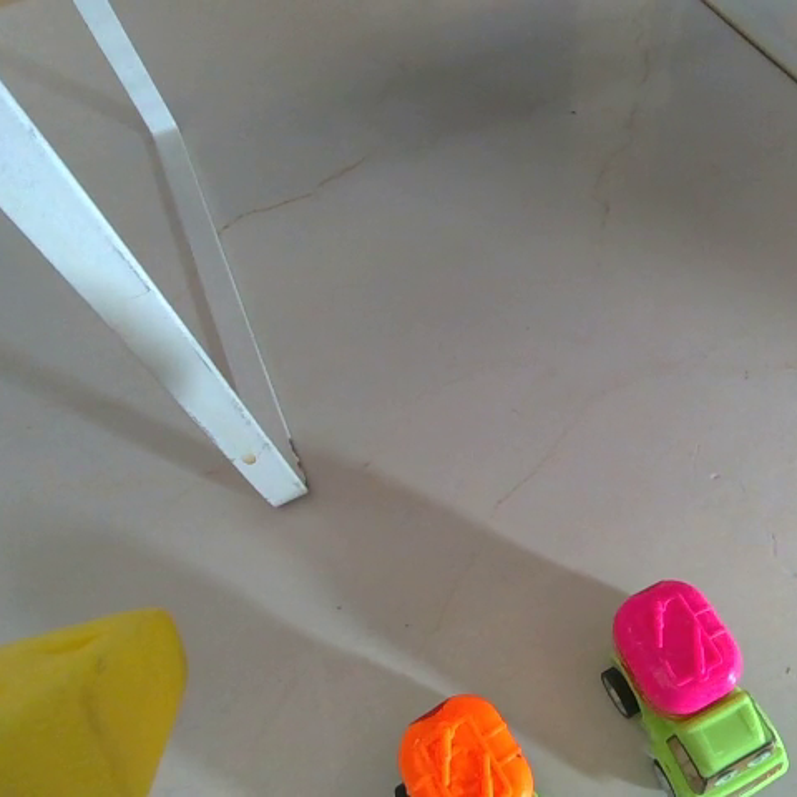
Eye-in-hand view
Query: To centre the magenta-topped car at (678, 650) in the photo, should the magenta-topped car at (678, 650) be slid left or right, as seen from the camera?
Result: Left.
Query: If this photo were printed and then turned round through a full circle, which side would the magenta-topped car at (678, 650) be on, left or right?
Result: Right.
